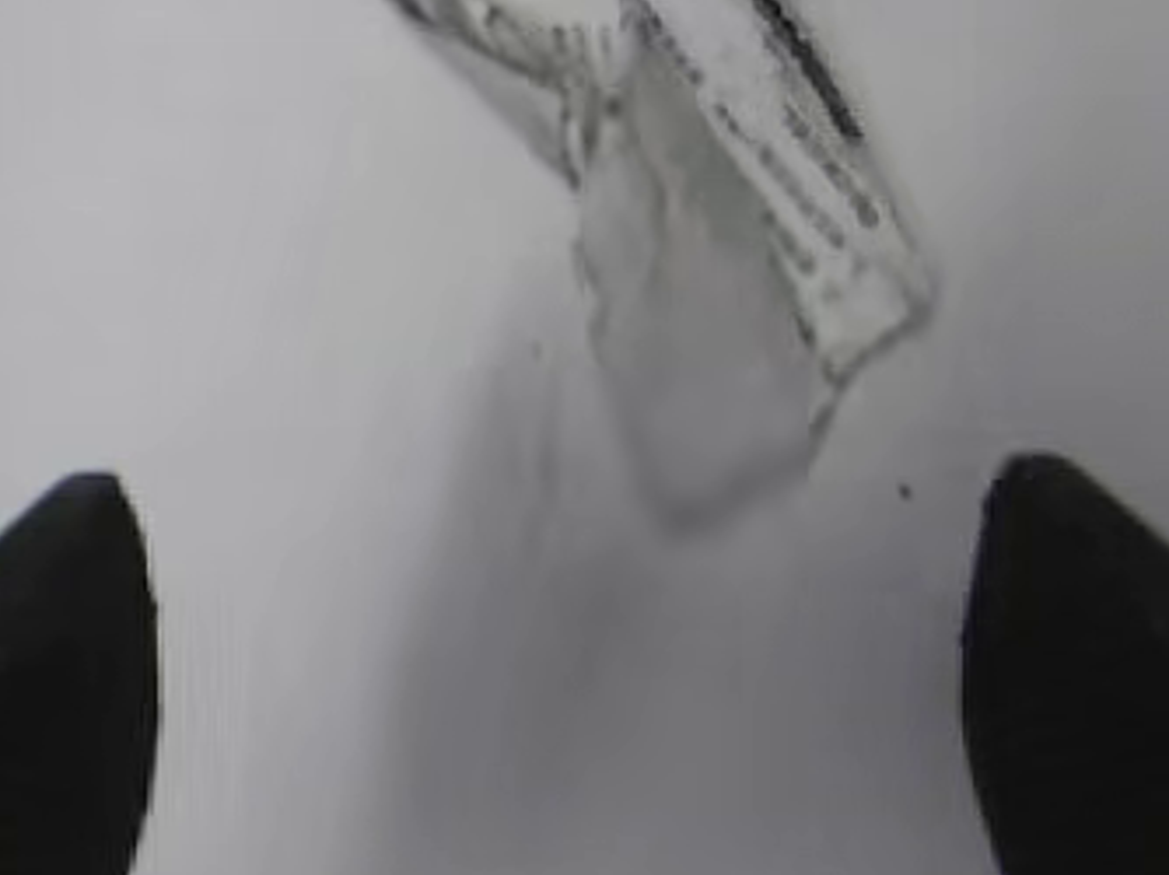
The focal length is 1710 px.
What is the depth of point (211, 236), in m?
0.173
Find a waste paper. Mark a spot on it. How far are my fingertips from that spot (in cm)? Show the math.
Where the fingertips would meet: pixel (574, 608), depth ≈ 12.1 cm
Waste paper: pixel (656, 173), depth ≈ 17.5 cm
Ahead = object depth - fingertip depth = 17.5 - 12.1 = 5.4 cm
Right of the fingertips ≈ 0.8 cm
Down from the fingertips ≈ -3.3 cm
Distance = sqrt(ahead^2 + right^2 + down^2) = sqrt(5.4^2 + 0.8^2 + (-3.3)^2) = 6.4 cm
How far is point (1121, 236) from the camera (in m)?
0.178
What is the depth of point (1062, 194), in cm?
17.7
